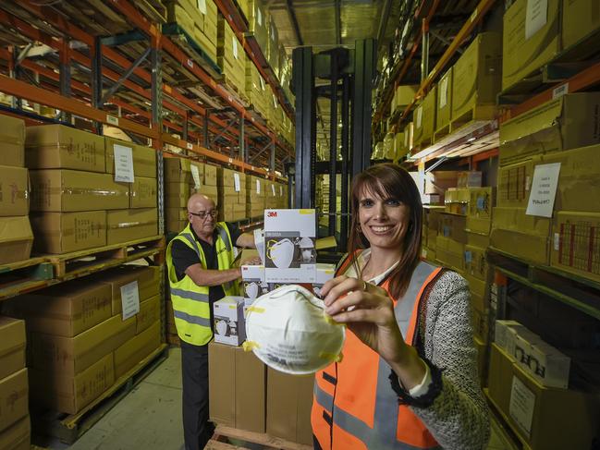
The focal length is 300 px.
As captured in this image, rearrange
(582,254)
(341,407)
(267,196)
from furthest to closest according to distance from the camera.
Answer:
1. (267,196)
2. (582,254)
3. (341,407)

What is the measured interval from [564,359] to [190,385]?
278 cm

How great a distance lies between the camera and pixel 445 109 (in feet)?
11.2

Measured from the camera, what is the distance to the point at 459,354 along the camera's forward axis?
0.87m

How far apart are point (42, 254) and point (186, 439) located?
6.15ft

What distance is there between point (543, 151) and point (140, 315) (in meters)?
3.95

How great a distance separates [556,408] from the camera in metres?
2.00

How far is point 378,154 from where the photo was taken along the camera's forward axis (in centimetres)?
807

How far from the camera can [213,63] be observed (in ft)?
13.1

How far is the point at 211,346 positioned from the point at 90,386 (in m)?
1.35

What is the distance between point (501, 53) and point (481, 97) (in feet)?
1.31

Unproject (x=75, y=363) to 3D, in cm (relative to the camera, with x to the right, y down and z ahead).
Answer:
(-190, 117, 250)

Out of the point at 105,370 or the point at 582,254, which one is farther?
the point at 105,370

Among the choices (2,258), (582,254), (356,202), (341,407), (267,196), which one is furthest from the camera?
(267,196)

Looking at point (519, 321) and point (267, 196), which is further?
point (267, 196)

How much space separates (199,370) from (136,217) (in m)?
1.70

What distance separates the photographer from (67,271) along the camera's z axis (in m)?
2.45

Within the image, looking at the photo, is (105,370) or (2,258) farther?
(105,370)

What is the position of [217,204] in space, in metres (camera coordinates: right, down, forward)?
(-1.38, -0.34, 4.95)

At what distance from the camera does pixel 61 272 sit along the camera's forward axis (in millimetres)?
2248

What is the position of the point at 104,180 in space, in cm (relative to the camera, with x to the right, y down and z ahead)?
(-176, -40, 265)

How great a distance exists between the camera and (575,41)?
1.58 m

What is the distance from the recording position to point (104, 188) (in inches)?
105
